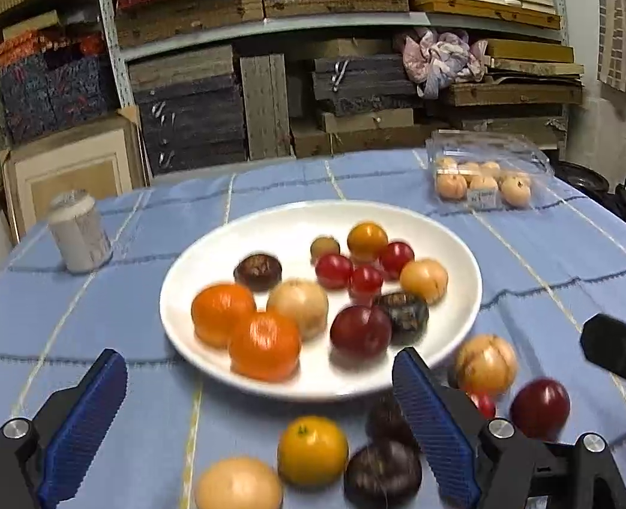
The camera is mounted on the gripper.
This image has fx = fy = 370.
Input: Estimate how far from the lens pixel [466, 61] is.
Output: Somewhere near 1166 mm.
Input: Measure the grey jar at [78, 230] to the white plate at [198, 354], straight line.
Output: I'd say 244 mm.
Input: When you look at this photo, can you tell me which of the two, the white plate at [198, 354] or the grey jar at [78, 230], is positioned farther away from the camera that took it?
Output: It would be the grey jar.
